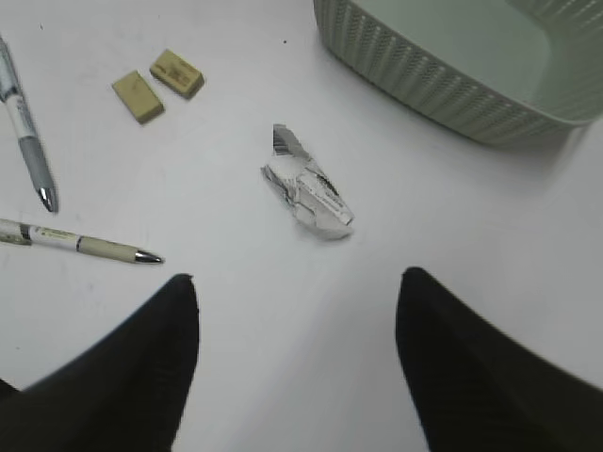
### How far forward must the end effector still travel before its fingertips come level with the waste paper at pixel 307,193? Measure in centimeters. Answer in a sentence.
The forward offset of the waste paper at pixel 307,193 from the gripper's fingertips along the gripper's pointing direction is 21.1 cm.

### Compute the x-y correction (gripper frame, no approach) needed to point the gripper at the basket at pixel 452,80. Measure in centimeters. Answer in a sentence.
It's 9.7 cm to the right and 2.7 cm up in the gripper's frame.

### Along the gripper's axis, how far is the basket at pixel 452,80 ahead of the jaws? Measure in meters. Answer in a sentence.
The approach-axis offset between the TCP and the basket at pixel 452,80 is 0.186 m.

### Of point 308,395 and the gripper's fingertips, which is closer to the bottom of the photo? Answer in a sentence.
Point 308,395 is nearer the bottom of the photo than the gripper's fingertips.

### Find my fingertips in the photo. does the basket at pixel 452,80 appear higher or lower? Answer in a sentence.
The basket at pixel 452,80 is higher in the photo.

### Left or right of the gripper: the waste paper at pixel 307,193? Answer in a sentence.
To line up with the waste paper at pixel 307,193, the gripper must shift right.

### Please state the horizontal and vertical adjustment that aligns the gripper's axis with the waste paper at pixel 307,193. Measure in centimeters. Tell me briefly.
Go 1.0 cm to the right and 5.6 cm down.

